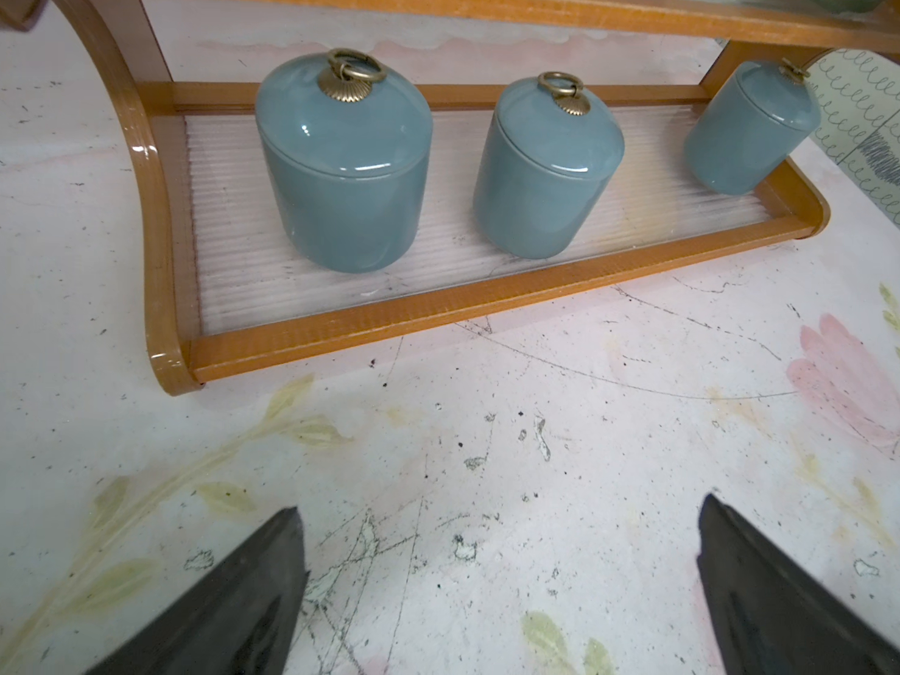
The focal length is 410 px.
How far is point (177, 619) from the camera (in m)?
0.065
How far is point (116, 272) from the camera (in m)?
0.214
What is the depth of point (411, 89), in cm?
19.7
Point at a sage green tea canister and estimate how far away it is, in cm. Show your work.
Position in the image: (344, 117)
Edges: (270, 180), (430, 140)
Apparent size = sqrt((430 - 270)^2 + (180 - 140)^2) = 165 px
Physical size ≈ 7.3 cm
Depth = focal length * physical size / apparent size = 410 * 7.3 / 165 = 18.1 cm
